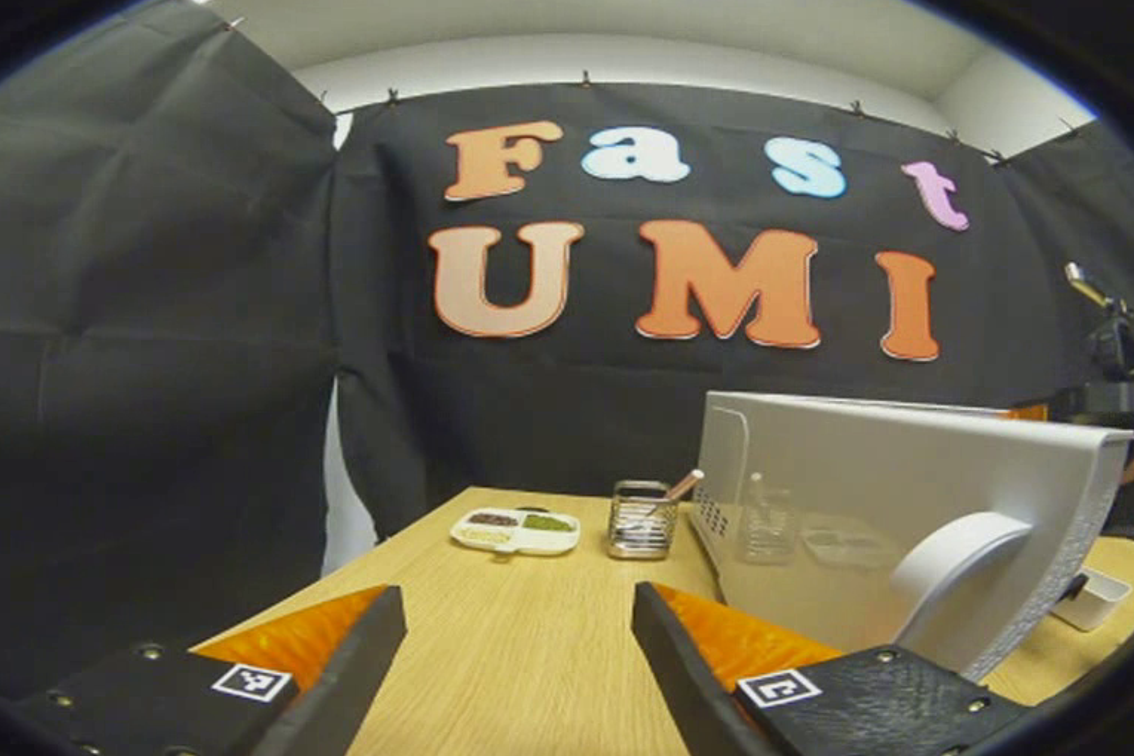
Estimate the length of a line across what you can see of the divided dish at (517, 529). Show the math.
Physical size: about 17.4 cm
Edge pixels: (452, 529), (581, 534)
Size in the image = sqrt((581 - 452)^2 + (534 - 529)^2) = 129 px
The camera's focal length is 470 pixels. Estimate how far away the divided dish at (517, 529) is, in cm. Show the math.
Depth = focal length * physical size / size in the image = 470 * 17.4 / 129 = 63.4 cm
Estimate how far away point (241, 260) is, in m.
0.808
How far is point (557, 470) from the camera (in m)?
0.946
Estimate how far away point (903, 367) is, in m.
0.722
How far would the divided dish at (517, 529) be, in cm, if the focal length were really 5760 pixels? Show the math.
Depth = focal length * physical size / size in the image = 5760 * 17.4 / 129 = 776.9 cm
